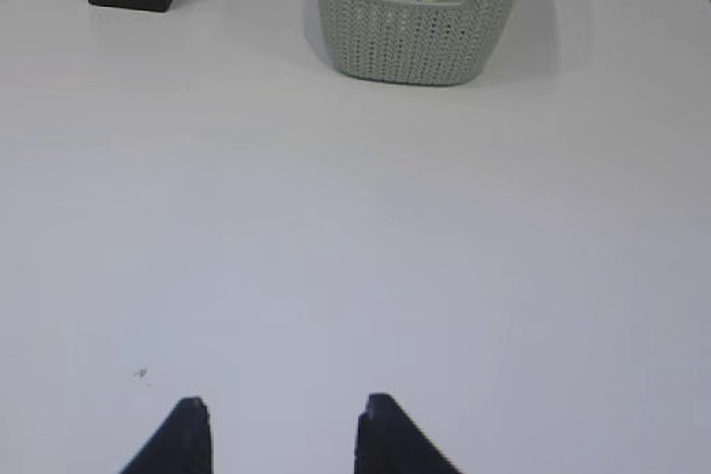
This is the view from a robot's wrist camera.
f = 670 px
What's the lateral misalignment of the basket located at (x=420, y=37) relative to the jaws? Reply in plain English.

The left/right displacement of the basket relative to the tool tip is 10.9 cm to the right.

How far is the basket beyond where the jaws currently end, along the gripper axis? Reply in plain English.

To be level with the basket, the gripper must still advance 41.4 cm.

In the wrist camera, up or down from the end effector centerline, how far is the basket? Reply in plain English.

On the wrist cam picture, the basket is away from where the fingers aim, vertically, by 2.9 cm up.

